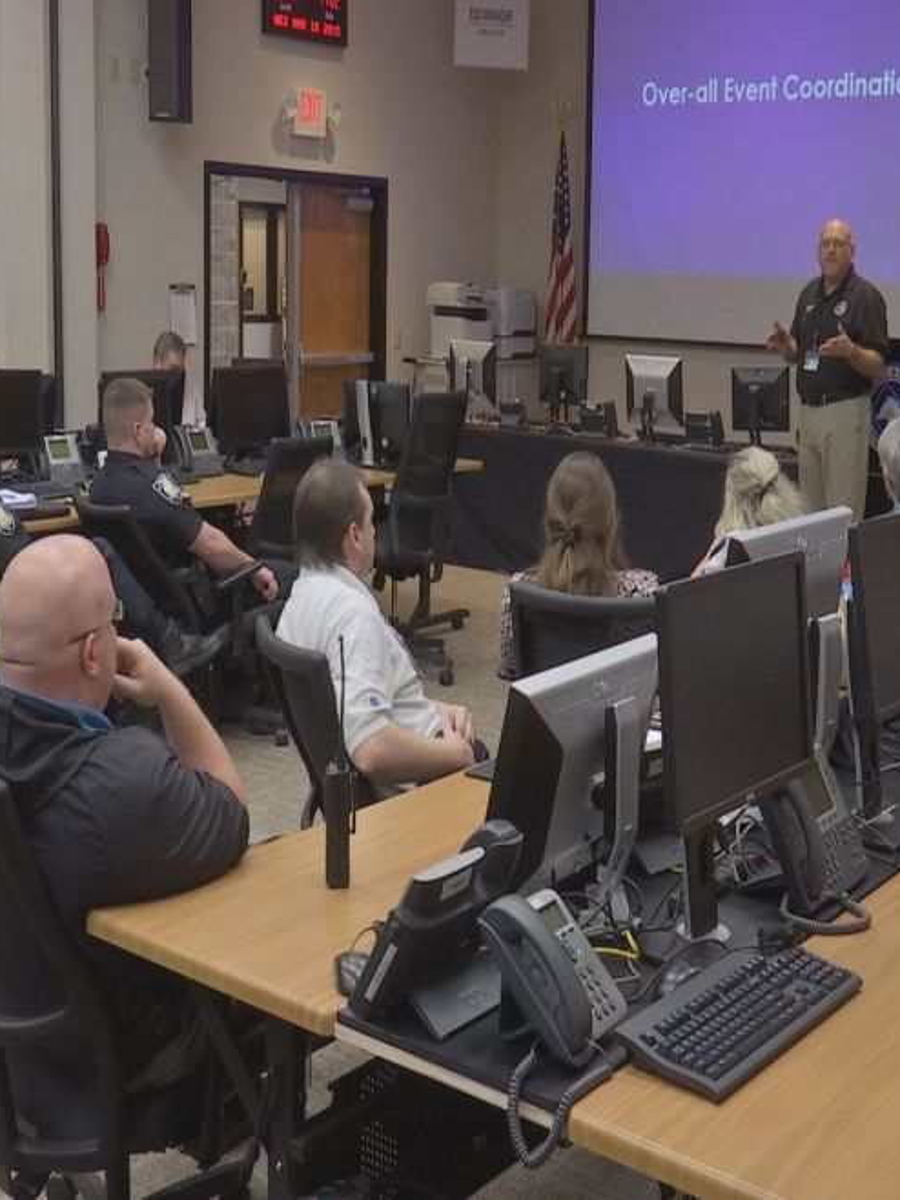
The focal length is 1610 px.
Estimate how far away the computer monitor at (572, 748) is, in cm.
225.6
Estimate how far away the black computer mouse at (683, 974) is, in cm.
222.7
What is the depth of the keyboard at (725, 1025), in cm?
206.8
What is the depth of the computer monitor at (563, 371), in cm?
925.0
